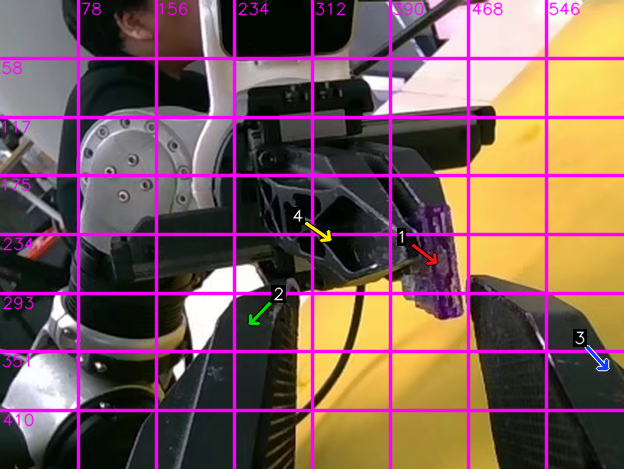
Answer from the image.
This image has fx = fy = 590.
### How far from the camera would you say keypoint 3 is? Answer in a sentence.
It's 0.066m away.

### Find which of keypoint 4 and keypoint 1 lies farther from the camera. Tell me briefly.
Farther: keypoint 4

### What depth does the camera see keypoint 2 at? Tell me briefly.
Somewhere near 0.077m.

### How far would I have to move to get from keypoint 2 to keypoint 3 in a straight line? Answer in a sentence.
They're about 0.044m apart.

